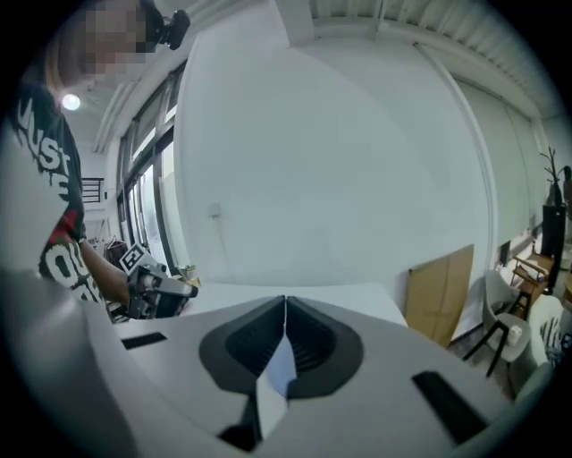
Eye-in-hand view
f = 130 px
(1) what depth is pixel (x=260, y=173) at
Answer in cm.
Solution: Roughly 71.6 centimeters.
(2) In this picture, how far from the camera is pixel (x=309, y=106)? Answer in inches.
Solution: Roughly 23.3 inches.
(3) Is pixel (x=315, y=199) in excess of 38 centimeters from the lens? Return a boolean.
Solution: True
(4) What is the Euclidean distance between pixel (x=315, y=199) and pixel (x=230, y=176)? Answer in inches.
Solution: Roughly 21.1 inches.
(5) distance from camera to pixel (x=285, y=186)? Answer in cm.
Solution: Roughly 69.2 centimeters.
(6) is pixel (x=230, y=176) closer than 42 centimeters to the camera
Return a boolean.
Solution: False
